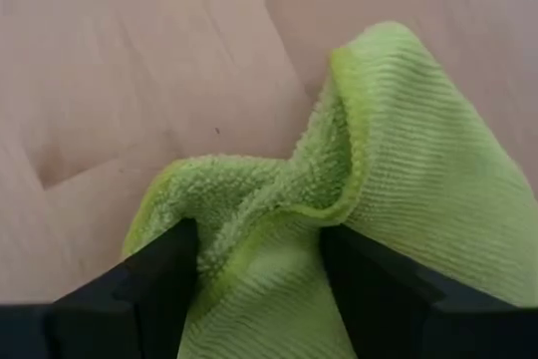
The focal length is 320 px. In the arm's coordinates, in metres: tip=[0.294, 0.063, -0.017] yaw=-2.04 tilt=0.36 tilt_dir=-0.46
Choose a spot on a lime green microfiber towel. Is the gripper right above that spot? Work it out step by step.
Lime green microfiber towel: pixel (399, 170)
Where the gripper would land: (267, 235)
Gap right in the picture ~ 0.037 m
Gap up in the picture ~ 0.022 m
Picture right, in the arm's axes = (cos(yaw), sin(yaw)) = (cos(-2.04), sin(-2.04)) = (-0.452, -0.892)
Picture up, in the arm's axes = (-sin(yaw), cos(yaw)) = (0.892, -0.452)
Move = gap right * picture right + gap up * picture up = 0.037 * (-0.452, -0.892) + 0.022 * (0.892, -0.452) = (0.003, -0.043) m
New position = tip + move = (0.294, 0.063) + (0.003, -0.043) = (0.297, 0.020) m
Distance to move = sqrt(0.003**2 + (-0.043)**2) = 0.043 m
Lined up (within 0.02 m)? 0.043 >= 0.02, so no
